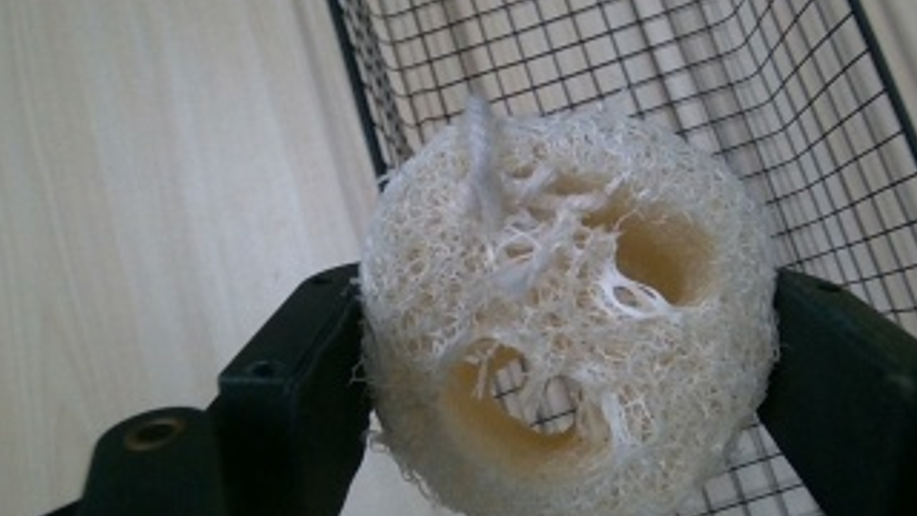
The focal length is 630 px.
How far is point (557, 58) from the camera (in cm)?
26.5
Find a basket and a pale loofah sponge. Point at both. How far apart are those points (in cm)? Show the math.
Basket: at (680, 18), depth ≈ 26.2 cm
Pale loofah sponge: at (568, 270), depth ≈ 7.3 cm
Offset across the image ≈ 12.2 cm
Depth offset = 26.2 - 7.3 = 18.9 cm
Straight-line distance = sqrt(offset across the image^2 + depth offset^2) = sqrt(12.2^2 + 18.9^2) = 22.5 cm
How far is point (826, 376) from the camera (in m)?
0.077
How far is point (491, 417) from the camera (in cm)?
7.8
